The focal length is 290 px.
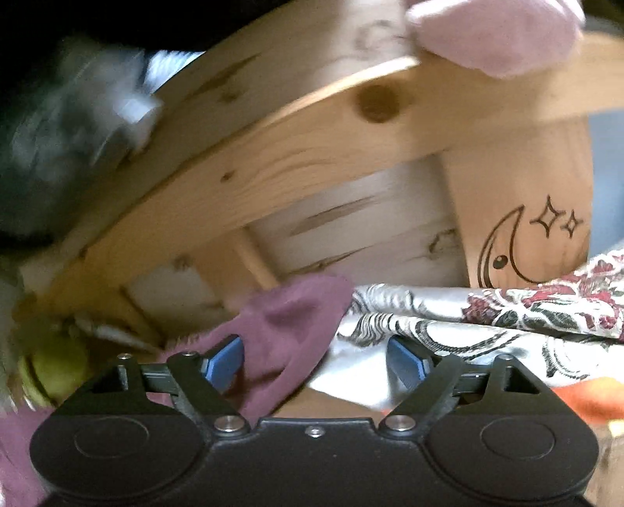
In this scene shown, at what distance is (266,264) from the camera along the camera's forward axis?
0.23 m

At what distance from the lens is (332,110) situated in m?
0.13

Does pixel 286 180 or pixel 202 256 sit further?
pixel 202 256

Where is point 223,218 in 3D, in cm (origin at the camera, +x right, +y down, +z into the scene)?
(-6.2, -3.3, 18.3)

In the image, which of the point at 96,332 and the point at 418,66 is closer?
the point at 418,66

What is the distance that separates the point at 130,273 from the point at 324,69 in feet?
0.74

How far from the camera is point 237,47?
130 mm

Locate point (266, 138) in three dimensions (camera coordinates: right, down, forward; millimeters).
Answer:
(-28, -71, 145)

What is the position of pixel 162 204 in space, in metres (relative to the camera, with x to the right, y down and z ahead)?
(-0.109, -0.045, 0.179)

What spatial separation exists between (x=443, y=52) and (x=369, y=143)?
64 millimetres

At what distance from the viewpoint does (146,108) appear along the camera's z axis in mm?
102

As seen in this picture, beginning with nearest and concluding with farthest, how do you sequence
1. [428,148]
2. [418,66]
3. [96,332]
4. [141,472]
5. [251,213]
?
1. [141,472]
2. [418,66]
3. [428,148]
4. [251,213]
5. [96,332]

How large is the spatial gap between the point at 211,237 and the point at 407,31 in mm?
187

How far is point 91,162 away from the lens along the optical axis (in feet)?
0.36

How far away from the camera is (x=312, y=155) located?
0.490 feet

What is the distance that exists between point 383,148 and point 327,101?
39mm

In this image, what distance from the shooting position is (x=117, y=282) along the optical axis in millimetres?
234

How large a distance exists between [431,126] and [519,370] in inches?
4.81

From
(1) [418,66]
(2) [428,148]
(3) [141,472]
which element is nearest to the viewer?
(3) [141,472]

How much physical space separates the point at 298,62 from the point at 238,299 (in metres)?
0.18

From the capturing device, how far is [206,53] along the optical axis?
0.13m

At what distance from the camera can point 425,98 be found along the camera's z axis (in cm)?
12.2

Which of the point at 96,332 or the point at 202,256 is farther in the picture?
the point at 96,332
